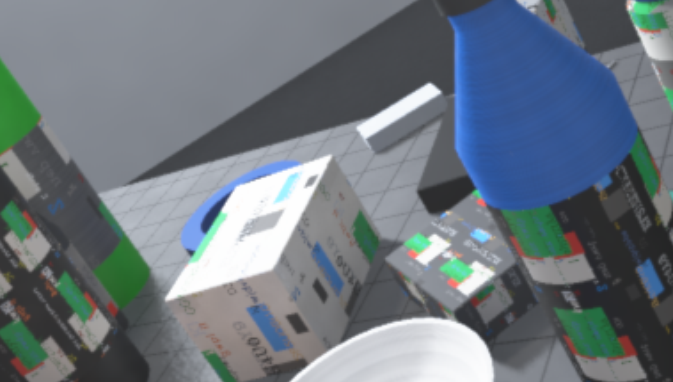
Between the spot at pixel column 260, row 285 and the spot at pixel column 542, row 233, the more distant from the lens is the spot at pixel column 260, row 285.
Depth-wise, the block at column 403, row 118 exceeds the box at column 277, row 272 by two hundred thirty-four millimetres.
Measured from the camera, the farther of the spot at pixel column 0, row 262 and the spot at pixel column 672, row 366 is the spot at pixel column 0, row 262.
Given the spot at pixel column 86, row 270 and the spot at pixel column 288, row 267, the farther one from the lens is the spot at pixel column 86, row 270.
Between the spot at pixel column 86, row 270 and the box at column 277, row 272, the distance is two hundred thirty-eight millimetres.
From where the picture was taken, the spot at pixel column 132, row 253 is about eight hundred sixty-two millimetres away.
